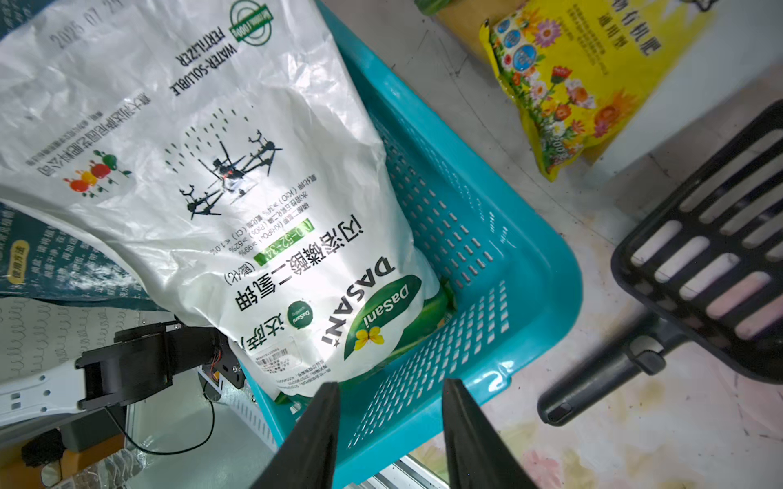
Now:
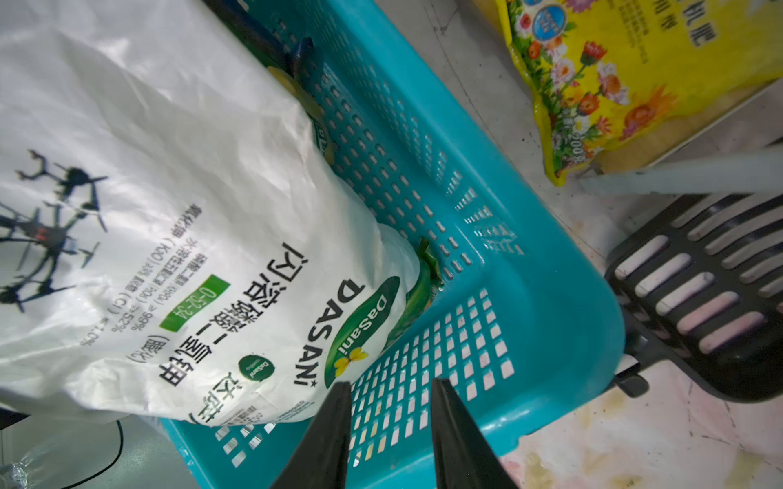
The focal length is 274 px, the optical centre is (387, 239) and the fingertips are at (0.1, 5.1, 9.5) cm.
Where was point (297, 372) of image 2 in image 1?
[327, 325]
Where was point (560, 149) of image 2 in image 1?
[546, 150]
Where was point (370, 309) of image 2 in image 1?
[394, 292]
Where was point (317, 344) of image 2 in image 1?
[351, 301]
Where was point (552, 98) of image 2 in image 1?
[535, 111]
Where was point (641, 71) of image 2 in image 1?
[603, 81]
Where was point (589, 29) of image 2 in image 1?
[555, 57]
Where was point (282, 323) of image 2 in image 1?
[333, 272]
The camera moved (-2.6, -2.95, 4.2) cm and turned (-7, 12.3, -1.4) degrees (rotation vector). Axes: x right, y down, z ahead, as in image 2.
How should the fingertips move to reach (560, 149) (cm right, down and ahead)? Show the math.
Match in image 1: (546, 150)
Lens distortion: small
Corrected for the turn = (546, 150) rotated by (7, -12.3, 1.4) degrees = (483, 125)
Shift in x = 483 - 560 = -77 px
Pixels from centre = 483 - 387 = 96 px
Depth = (focal length × move right - pixels from centre × move ahead) / shift = (274 × (-2.6) - 96 × 4.2) / (-77) = (-712.4 - 403.2) / (-77) = -1115.6 / (-77) = 14.5 cm
Right of the camera ≈ 9.2 cm
Down from the camera ≈ -4.5 cm
Offset = (right, down, depth) - fingertips = (9.2, -4.5, 14.5) - (0.1, 5.1, 9.5) = (9.1, -9.6, 5.0) cm
Would closing now pinch that exact spot? no
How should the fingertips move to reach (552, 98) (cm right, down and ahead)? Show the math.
Match in image 1: (535, 111)
Lens distortion: small
Corrected for the turn = (535, 111) rotated by (7, -12.3, 1.4) degrees = (476, 84)
Shift in x = 476 - 552 = -76 px
Pixels from centre = 476 - 387 = 89 px
Depth = (focal length × move right - pixels from centre × move ahead) / shift = (274 × (-2.6) - 89 × 4.2) / (-76) = (-712.4 - 373.8) / (-76) = -1086.2 / (-76) = 14.3 cm
Right of the camera ≈ 8.6 cm
Down from the camera ≈ -6.9 cm
Offset = (right, down, depth) - fingertips = (8.6, -6.9, 14.3) - (0.1, 5.1, 9.5) = (8.5, -12.0, 4.8) cm
Would closing now pinch that exact spot? no
